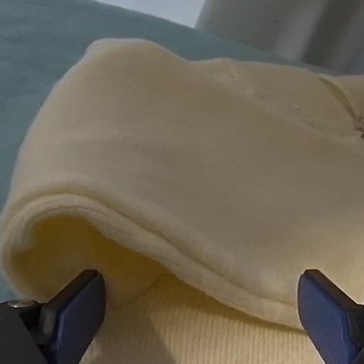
Measured in 3D, the distance from the surface at (201, 323) to the surface at (12, 331) is 0.084 m.
Measured in 3D, the distance from the surface at (228, 34) to the surface at (23, 85) is 0.176 m.
Measured in 3D, the distance from the surface at (132, 363) to the surface at (26, 29) is 0.206 m.
The distance from the camera to the surface at (228, 34) is 0.359 m.
The surface at (295, 54) lies at roughly 0.375 m from the camera.
